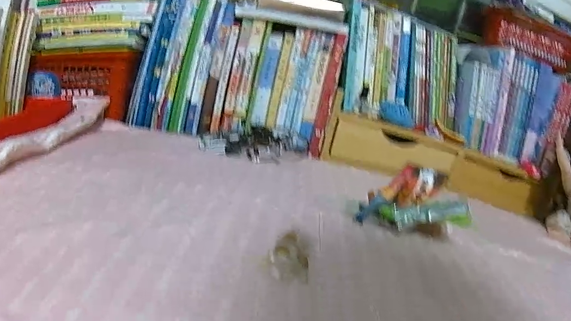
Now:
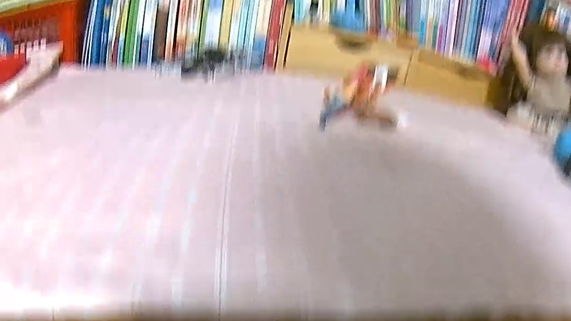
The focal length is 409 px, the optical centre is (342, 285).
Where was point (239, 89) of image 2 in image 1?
[282, 173]
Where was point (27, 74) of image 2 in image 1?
[70, 121]
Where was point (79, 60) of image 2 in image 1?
[124, 118]
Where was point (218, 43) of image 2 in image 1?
[265, 122]
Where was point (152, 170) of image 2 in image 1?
[182, 257]
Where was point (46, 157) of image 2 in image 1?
[74, 219]
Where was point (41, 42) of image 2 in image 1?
[88, 92]
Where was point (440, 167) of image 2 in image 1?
[480, 282]
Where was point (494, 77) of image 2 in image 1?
[536, 182]
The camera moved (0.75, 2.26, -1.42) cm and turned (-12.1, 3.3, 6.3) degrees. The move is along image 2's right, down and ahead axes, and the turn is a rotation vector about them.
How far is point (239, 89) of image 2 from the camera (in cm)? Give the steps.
Same point in image 1: (282, 173)
Lens distortion: too large to triangulate
Estimated depth ≈ 48.9 cm
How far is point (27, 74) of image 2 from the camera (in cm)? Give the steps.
Same point in image 1: (70, 121)
Lens distortion: too large to triangulate
Estimated depth ≈ 41.7 cm
